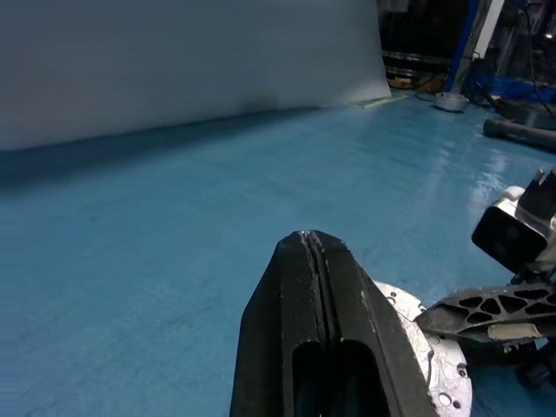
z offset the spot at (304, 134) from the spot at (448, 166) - 8.2 cm.
